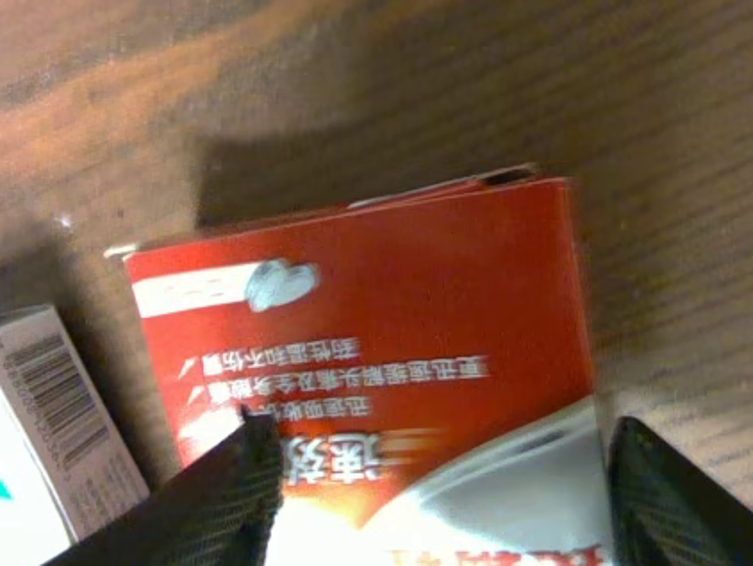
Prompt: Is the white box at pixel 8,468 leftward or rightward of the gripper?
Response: Going by the photo, left.

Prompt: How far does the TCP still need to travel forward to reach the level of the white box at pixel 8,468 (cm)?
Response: Still 0.7 cm.

